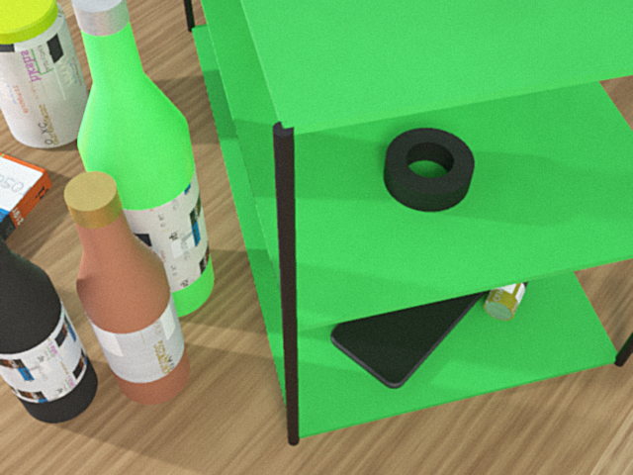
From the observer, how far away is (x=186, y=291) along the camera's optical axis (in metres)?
0.640

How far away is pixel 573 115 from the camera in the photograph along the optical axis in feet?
1.867

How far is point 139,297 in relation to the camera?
50.4 cm

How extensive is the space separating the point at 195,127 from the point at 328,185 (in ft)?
1.030

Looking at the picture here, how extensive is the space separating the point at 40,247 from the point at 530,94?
0.449 meters

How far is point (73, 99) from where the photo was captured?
748mm

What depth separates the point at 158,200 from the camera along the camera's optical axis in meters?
0.540

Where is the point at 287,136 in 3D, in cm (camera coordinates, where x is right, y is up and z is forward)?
(-1.2, 4.2, 32.1)

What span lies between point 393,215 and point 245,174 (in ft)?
0.902

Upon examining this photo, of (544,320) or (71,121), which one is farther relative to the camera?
(71,121)

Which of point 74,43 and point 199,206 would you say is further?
point 74,43

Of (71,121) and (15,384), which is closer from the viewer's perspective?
(15,384)

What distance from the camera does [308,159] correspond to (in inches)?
21.26

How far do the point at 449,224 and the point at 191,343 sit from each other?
0.259 meters

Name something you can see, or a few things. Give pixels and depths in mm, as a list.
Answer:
- bottle (126, 295): 498 mm

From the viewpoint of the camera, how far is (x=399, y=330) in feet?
2.114

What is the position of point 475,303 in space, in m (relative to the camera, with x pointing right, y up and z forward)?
(0.137, -0.057, 0.665)

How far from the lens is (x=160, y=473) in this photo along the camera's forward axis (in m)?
0.584
